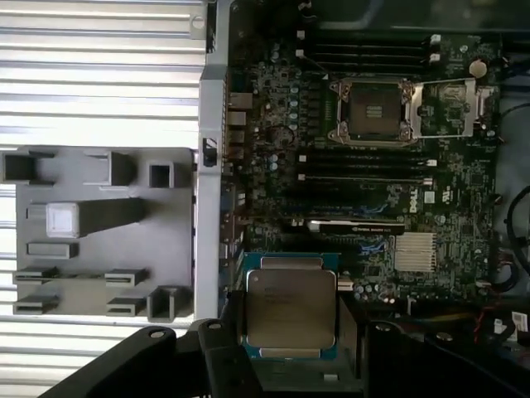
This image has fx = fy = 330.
<question>Let's figure out how wide the motherboard is. Measure in inches. Answer in JSON.</question>
<answer>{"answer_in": 11.9}</answer>
<question>what depth is the motherboard at
Measure in inches. Answer in JSON.</question>
<answer>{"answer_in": 14.7}</answer>
